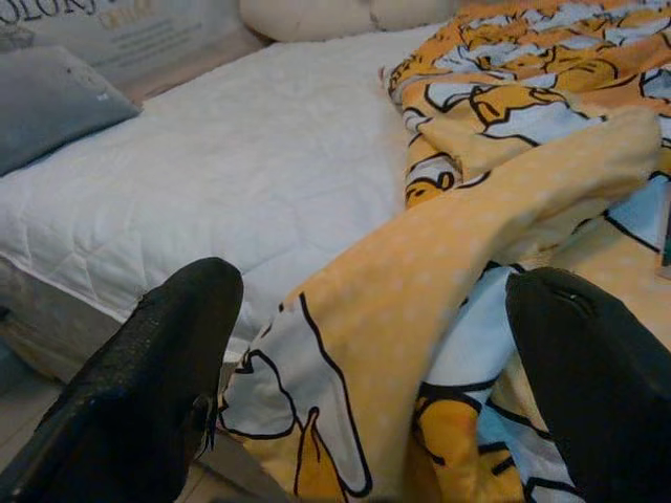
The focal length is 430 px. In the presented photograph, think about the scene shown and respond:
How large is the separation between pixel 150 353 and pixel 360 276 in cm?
32.0

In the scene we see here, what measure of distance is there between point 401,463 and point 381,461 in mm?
15

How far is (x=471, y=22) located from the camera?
1.11 m

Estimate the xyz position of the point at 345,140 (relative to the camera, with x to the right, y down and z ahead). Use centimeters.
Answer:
(0.9, -17.7, 68.3)

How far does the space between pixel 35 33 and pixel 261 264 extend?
1047mm

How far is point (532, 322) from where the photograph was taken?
9.1cm

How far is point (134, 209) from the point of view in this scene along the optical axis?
651mm

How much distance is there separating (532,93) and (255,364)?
44.0cm

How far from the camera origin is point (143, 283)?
560 mm

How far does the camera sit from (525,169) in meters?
0.37

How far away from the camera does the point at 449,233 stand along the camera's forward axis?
341mm

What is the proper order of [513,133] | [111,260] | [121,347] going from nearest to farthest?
[121,347]
[513,133]
[111,260]

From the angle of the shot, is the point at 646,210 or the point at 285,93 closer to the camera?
the point at 646,210

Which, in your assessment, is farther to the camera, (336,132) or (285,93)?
(285,93)

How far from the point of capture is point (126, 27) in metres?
1.23

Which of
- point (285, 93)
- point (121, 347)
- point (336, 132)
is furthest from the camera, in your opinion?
point (285, 93)

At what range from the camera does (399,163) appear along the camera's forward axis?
57.2 cm

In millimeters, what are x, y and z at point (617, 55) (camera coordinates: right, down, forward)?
(422, -302, 652)

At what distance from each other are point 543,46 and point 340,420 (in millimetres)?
829

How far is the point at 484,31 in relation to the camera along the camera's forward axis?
3.401ft

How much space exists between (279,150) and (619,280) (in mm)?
525

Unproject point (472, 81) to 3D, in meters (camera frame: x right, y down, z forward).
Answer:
(0.175, -0.226, 0.564)

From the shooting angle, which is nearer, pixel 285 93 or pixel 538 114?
pixel 538 114
